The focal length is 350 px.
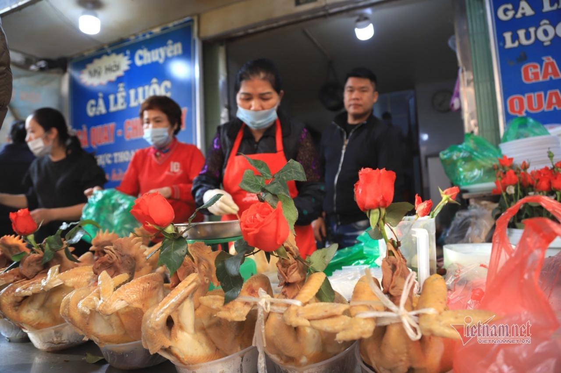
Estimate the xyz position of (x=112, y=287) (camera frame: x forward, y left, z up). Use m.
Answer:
(0.80, 0.38, -0.23)

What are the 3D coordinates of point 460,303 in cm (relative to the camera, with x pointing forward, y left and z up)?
(78, -40, -26)

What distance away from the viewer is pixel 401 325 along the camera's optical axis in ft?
1.88

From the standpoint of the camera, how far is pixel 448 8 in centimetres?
386

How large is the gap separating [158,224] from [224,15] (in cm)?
355

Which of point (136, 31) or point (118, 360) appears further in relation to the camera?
point (136, 31)

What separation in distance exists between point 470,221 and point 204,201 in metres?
1.58

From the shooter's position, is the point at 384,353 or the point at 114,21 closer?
the point at 384,353

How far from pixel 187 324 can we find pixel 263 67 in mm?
1367

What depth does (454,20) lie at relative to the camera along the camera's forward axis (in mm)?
3094

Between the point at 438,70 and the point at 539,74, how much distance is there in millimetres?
3545

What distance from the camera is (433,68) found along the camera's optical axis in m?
5.89

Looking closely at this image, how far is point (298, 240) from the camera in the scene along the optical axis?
1810 millimetres

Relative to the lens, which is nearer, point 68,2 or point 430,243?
point 430,243

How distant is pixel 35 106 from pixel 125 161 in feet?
4.88

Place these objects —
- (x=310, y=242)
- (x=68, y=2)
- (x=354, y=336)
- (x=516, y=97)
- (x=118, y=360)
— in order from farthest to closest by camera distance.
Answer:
(x=68, y=2) > (x=516, y=97) > (x=310, y=242) > (x=118, y=360) > (x=354, y=336)

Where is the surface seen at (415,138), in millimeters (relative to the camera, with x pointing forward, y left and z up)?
(7352, -2851, 1007)

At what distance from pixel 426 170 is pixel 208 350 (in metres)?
7.07

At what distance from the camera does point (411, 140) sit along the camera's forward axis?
7.46 m

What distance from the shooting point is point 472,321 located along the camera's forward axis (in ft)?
1.79

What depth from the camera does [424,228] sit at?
37.1 inches

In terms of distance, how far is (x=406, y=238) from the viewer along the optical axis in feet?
3.30

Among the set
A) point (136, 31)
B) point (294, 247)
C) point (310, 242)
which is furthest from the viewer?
point (136, 31)
